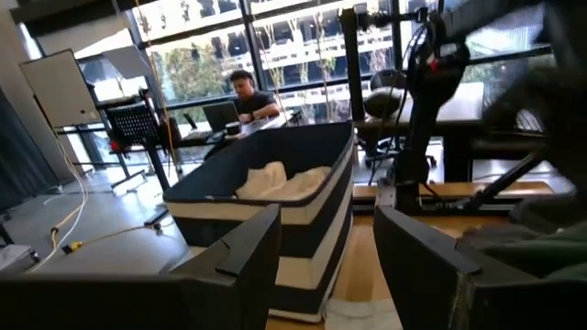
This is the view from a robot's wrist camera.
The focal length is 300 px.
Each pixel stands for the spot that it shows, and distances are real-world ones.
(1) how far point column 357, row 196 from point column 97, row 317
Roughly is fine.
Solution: They're about 865 millimetres apart.
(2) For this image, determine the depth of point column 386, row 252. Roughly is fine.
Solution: Around 94 millimetres.
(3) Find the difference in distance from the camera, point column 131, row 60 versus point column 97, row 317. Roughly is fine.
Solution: It's 3418 millimetres deeper.
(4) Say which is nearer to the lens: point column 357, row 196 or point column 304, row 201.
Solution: The closer one is point column 304, row 201.
